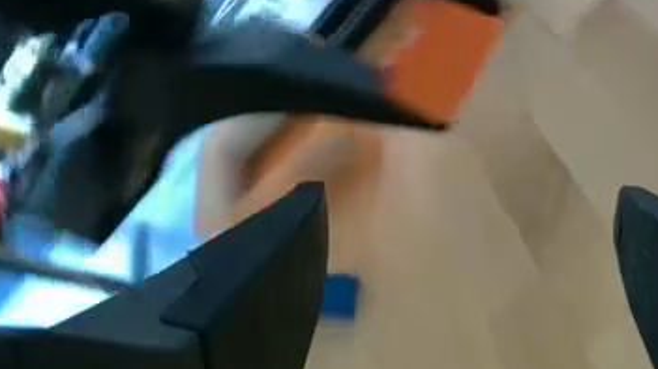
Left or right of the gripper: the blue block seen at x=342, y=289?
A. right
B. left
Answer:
B
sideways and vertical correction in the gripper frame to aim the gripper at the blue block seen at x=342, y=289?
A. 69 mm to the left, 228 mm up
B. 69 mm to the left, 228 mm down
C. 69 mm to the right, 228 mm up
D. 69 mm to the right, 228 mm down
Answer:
B
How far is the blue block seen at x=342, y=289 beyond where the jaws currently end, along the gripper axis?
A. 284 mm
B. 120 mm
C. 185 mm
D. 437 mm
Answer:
A
